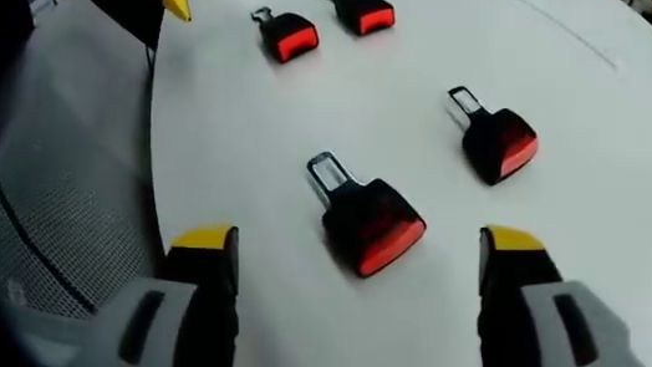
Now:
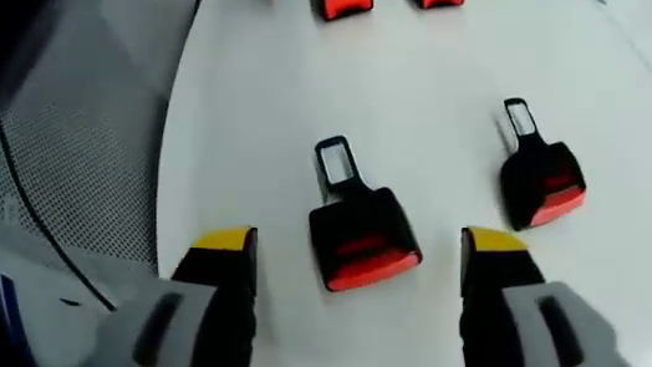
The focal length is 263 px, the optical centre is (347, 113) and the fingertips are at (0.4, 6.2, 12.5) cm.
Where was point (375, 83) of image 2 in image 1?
[337, 105]
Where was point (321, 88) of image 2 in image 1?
[292, 119]
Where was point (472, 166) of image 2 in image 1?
[437, 147]
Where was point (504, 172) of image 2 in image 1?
[465, 144]
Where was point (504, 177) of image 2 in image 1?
[466, 147]
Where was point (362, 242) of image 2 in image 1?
[376, 224]
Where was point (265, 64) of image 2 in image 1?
[235, 109]
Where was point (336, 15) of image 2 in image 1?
[289, 56]
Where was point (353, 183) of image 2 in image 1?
[348, 185]
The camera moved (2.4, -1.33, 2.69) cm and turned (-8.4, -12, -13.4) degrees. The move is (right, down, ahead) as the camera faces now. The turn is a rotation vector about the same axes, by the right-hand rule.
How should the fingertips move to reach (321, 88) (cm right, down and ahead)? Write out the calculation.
Same point in image 1: (292, 119)
Lens distortion: small
With the camera's turn undone = (292, 119) rotated by (8.4, 12, 13.4) degrees = (352, 74)
Parallax in x = 352 - 321 = 31 px
Pixels from centre = 352 - 347 = 5 px
Depth = (focal length × move right - pixels from centre × move ahead) / parallax = (263 × 2.4 - 5 × 2.69) / 31 = (631.2 - 13.45) / 31 = 617.75 / 31 = 19.9 cm
Right of the camera = (x - centre x) × depth / focal length = (321 - 347) × 19.9 / 263 = -2.0 cm
Down from the camera = (y - centre y) × depth / focal length = (88 - 113) × 19.9 / 263 = -1.9 cm
Offset = (right, down, depth) - fingertips = (-2.0, -1.9, 19.9) - (0.4, 6.2, 12.5) = (-2.4, -8.1, 7.4) cm
Would the fingertips close on that exact spot? no
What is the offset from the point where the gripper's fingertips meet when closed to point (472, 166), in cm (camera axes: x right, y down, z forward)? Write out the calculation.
Same point in image 1: (437, 147)
Lens distortion: significant, but it mostly cancels in the depth
With the camera's turn undone = (437, 147) rotated by (8.4, 12, 13.4) degrees = (495, 138)
Parallax in y = 138 - 166 = -28 px
Pixels from centre = 138 - 113 = 25 px
Depth = (focal length × move down - pixels from centre × move ahead) / parallax = (263 × (-1.33) - 25 × 2.69) / (-28) = (-349.79 - 67.25) / (-28) = -417.04 / (-28) = 14.9 cm
Right of the camera ≈ 7.8 cm
Down from the camera ≈ 3.3 cm
Offset = (right, down, depth) - fingertips = (7.8, 3.3, 14.9) - (0.4, 6.2, 12.5) = (7.4, -2.9, 2.4) cm
Would the fingertips close on that exact spot? no
